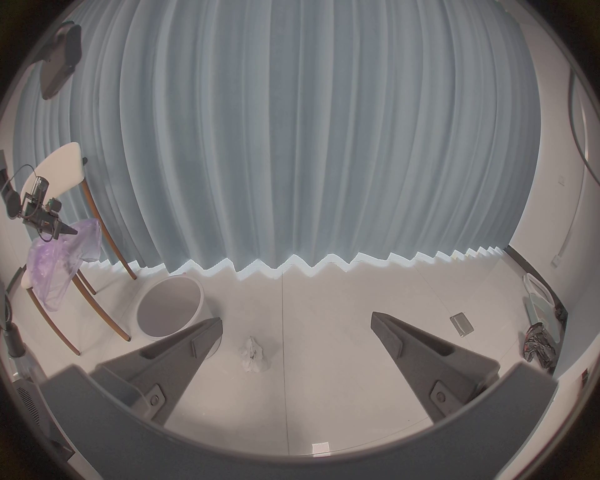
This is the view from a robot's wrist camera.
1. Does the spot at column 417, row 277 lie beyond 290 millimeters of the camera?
Yes
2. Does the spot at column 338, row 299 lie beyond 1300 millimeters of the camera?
No
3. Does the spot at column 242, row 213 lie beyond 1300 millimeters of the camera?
No
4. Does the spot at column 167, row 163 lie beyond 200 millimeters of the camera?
Yes
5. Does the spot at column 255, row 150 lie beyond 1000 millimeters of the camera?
No
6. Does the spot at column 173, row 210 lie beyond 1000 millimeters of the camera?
No
